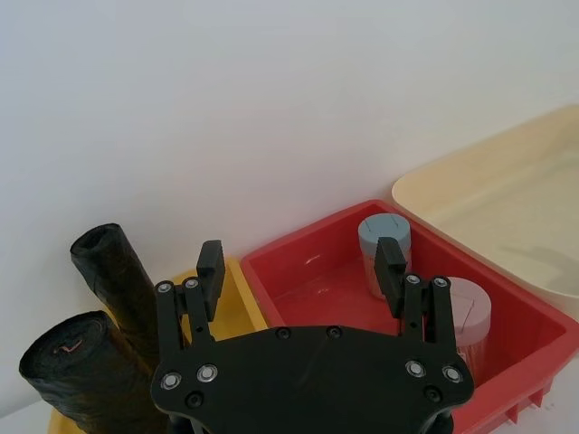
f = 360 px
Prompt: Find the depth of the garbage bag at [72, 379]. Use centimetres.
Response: The depth is 19.1 cm.

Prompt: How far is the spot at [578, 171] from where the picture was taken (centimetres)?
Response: Around 52.5 cm.

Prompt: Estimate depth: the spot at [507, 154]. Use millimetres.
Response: It's 511 mm away.

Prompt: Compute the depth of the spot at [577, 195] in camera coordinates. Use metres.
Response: 0.492 m, roughly.

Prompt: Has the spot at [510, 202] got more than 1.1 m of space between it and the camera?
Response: no

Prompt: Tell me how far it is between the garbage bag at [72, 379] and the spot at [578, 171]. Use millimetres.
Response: 662 mm

